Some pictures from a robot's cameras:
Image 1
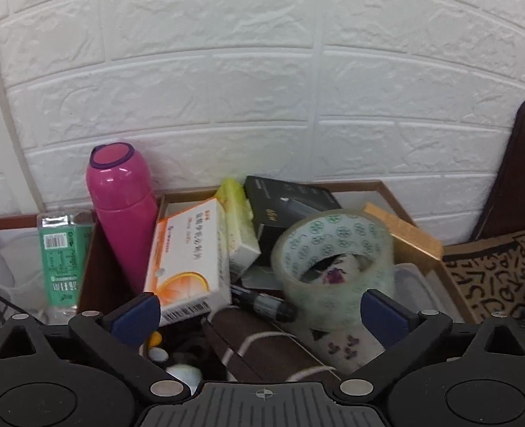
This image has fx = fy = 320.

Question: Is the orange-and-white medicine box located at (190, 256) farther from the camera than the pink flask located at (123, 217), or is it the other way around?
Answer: pink flask

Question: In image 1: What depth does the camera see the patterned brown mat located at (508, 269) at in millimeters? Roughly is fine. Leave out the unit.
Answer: 395

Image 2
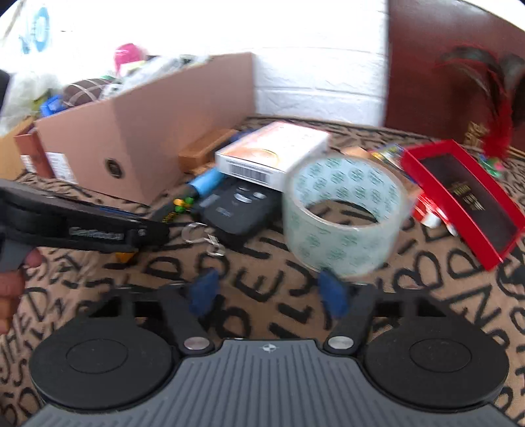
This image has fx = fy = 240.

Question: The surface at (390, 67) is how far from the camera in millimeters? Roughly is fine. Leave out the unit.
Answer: 297

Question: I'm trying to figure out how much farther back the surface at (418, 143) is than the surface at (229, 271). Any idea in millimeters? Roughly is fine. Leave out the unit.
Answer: 126

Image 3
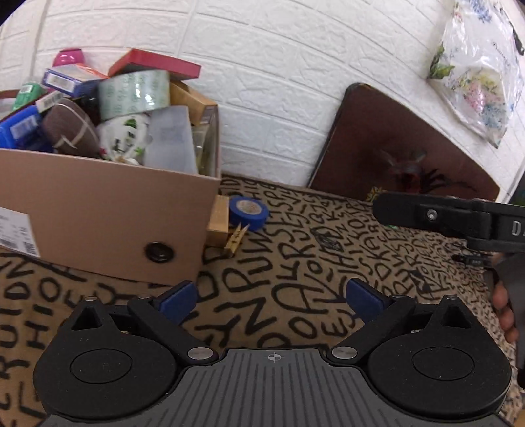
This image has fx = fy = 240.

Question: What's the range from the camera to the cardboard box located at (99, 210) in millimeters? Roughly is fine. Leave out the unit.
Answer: 148

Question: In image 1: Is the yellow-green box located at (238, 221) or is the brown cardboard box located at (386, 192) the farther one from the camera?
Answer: brown cardboard box

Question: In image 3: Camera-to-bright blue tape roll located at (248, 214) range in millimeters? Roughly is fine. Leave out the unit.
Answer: 320

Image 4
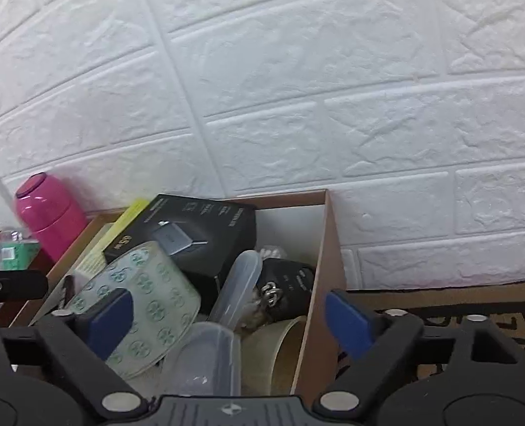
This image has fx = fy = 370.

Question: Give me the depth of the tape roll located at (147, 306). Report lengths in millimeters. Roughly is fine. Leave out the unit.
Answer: 195

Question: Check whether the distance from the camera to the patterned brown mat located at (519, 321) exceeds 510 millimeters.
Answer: no

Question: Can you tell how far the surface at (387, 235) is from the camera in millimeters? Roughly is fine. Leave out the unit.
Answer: 327

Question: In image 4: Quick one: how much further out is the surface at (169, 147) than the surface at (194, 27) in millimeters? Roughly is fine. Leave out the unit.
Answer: 74

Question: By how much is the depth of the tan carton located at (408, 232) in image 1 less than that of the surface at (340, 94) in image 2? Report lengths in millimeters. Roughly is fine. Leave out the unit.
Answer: 112

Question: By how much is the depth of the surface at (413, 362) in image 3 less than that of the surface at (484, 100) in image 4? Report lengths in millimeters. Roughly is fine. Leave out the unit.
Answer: 180

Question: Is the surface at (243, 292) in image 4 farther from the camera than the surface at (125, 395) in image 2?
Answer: yes

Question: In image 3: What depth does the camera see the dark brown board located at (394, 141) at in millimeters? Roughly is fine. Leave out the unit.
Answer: 486

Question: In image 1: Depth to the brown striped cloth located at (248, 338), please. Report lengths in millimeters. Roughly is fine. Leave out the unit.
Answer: 192

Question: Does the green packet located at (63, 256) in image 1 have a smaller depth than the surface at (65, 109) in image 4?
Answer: yes

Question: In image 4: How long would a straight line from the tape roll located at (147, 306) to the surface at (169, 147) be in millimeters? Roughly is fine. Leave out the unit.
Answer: 169

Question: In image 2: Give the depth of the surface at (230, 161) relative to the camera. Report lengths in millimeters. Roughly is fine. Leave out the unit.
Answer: 203

